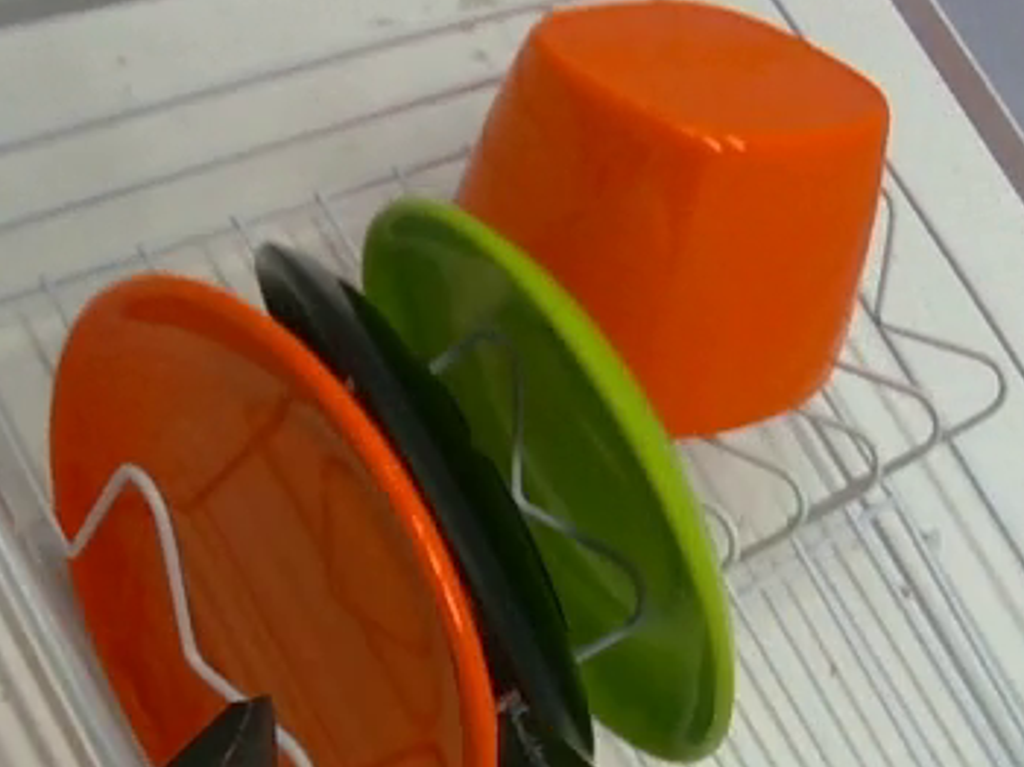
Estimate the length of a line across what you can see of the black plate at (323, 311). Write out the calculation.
Actual size ≈ 11.4 cm
Edge pixels: (303, 256), (593, 741)
Apparent size = √((593 - 303)² + (741 - 256)²) = 565 px
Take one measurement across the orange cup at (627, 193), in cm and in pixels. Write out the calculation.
Actual size ≈ 10.2 cm
Edge pixels: (482, 137), (856, 281)
Apparent size = √((856 - 482)² + (281 - 137)²) = 401 px
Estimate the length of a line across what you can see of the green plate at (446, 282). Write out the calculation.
Actual size ≈ 12.8 cm
Edge pixels: (429, 203), (719, 739)
Apparent size = √((719 - 429)² + (739 - 203)²) = 609 px
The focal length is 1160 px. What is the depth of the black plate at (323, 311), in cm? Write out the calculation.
Distance = focal length · actual size / apparent size = 1160 · 11.4 / 565 = 23.4 cm
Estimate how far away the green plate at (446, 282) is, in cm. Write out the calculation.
Distance = focal length · actual size / apparent size = 1160 · 12.8 / 609 = 24.4 cm
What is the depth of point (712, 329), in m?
0.28
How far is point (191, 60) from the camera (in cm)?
37.6
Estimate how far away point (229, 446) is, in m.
0.22
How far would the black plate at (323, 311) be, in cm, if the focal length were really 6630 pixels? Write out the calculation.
Distance = focal length · actual size / apparent size = 6630 · 11.4 / 565 = 133.8 cm
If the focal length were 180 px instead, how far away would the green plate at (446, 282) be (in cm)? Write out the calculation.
Distance = focal length · actual size / apparent size = 180 · 12.8 / 609 = 3.8 cm
